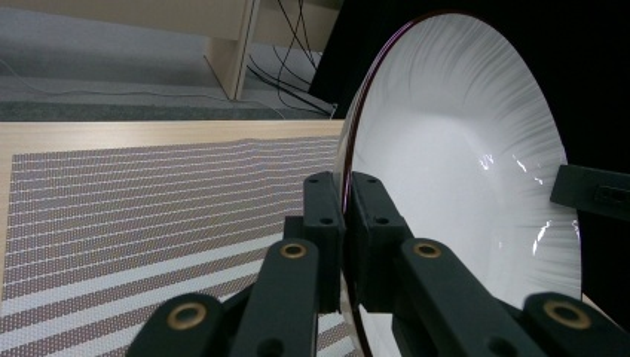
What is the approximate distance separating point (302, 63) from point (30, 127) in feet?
6.968

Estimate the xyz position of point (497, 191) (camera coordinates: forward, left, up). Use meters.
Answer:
(0.197, -0.112, -0.008)

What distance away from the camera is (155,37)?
6.544 feet

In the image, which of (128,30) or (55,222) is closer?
(55,222)

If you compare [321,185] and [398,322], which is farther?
[321,185]

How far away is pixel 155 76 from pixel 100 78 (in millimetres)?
248

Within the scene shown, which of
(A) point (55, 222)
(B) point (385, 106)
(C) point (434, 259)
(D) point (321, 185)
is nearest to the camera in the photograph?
(C) point (434, 259)

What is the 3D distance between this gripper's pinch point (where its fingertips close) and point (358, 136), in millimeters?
46

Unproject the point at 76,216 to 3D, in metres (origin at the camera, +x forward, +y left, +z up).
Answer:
(0.271, 0.202, -0.032)

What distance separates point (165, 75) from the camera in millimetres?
1717

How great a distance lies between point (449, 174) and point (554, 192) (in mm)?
66

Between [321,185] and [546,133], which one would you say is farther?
[546,133]

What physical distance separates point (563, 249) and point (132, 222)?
32.4 cm

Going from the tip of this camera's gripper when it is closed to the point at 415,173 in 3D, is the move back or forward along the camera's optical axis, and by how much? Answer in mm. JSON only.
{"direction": "forward", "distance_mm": 61}

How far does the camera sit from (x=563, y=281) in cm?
18.8

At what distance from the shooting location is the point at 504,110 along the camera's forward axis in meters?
0.191

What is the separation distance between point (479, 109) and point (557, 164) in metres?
0.060

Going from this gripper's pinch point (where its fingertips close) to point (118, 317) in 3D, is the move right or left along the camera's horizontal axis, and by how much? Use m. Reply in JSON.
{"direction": "left", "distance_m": 0.148}

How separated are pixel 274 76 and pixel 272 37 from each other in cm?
47.1

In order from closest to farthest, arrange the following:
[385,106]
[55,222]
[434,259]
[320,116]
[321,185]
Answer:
[434,259] → [321,185] → [385,106] → [55,222] → [320,116]

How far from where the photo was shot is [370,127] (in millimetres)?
157

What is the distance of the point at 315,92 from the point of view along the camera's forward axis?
1.667m

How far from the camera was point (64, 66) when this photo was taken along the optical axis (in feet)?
4.868

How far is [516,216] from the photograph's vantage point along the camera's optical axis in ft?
0.645

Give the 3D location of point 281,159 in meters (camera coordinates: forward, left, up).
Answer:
(0.419, 0.043, 0.024)

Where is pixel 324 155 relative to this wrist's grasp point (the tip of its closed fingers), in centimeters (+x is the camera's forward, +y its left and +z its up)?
(34.5, -0.4, 4.1)

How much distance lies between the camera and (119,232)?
272mm
